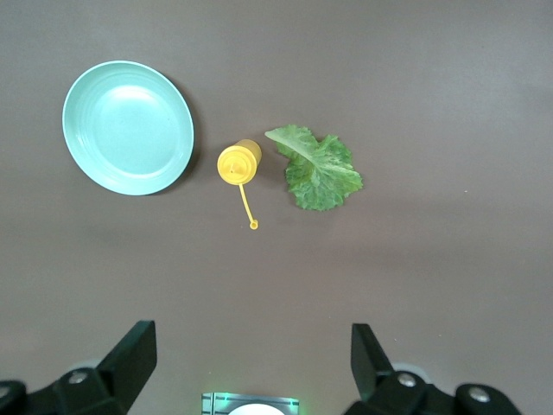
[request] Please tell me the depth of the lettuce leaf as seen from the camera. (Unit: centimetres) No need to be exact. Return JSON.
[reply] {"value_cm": 53}
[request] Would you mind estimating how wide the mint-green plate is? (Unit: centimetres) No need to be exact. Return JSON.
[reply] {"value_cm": 20}
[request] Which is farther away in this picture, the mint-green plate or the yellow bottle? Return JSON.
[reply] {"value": "mint-green plate"}
